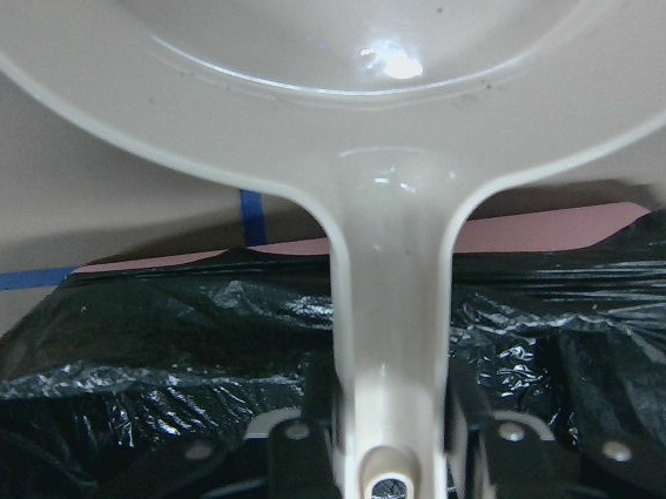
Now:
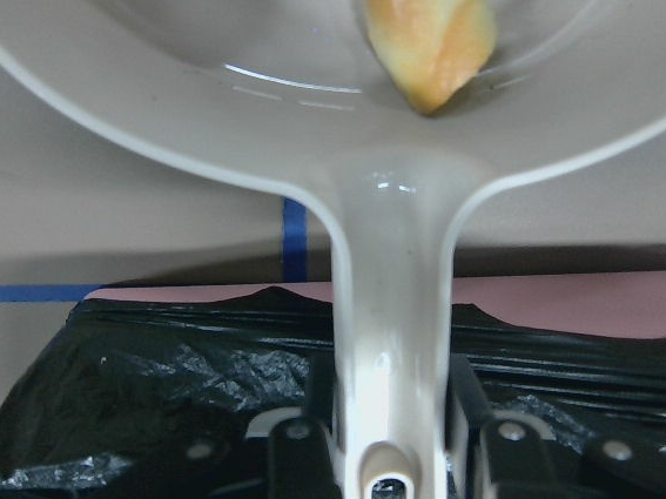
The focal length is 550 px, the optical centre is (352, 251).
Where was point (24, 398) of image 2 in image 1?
[12, 341]
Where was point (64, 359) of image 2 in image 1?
[48, 313]
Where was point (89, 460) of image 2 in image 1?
[67, 368]
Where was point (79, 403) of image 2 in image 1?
[60, 337]
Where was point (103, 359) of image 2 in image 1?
[84, 308]
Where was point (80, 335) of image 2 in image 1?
[63, 295]
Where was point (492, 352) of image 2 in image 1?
hidden
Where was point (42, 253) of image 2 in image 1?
[29, 238]
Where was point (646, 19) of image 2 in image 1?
out of view
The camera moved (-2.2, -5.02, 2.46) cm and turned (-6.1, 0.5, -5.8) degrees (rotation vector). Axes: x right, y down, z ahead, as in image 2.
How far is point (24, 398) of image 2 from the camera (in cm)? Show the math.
Match in image 1: (12, 341)
Lens distortion: small
With the camera's turn undone = (12, 341) rotated by (6.1, -0.5, 5.8) degrees = (4, 247)
Parallax in y = 247 - 398 = -151 px
Pixels from centre = 247 - 251 = -4 px
Depth = (focal length * move down - pixels from centre * move ahead) / parallax = (550 * (-5.02) - (-4) * 2.46) / (-151) = (-2761 - (-9.84)) / (-151) = -2751.16 / (-151) = 18.2 cm
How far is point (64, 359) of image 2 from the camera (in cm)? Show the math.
Match in image 1: (48, 313)
Lens distortion: small
With the camera's turn undone = (48, 313) rotated by (6.1, -0.5, 5.8) degrees = (41, 223)
Parallax in y = 223 - 359 = -136 px
Pixels from centre = 223 - 251 = -28 px
Depth = (focal length * move down - pixels from centre * move ahead) / parallax = (550 * (-5.02) - (-28) * 2.46) / (-136) = (-2761 - (-68.88)) / (-136) = -2692.12 / (-136) = 19.8 cm
